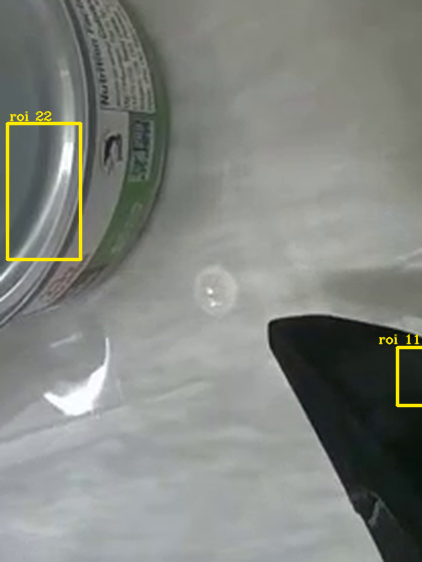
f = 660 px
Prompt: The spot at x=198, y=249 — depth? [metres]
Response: 0.145

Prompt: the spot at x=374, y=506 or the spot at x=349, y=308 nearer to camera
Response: spot at x=374, y=506

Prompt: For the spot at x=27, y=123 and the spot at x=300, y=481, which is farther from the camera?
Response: spot at x=300, y=481

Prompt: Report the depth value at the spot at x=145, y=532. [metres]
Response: 0.163

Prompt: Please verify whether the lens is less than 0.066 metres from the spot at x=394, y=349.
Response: no

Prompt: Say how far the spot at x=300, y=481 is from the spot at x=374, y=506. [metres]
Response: 0.073

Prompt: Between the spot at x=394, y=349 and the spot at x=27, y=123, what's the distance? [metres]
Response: 0.073

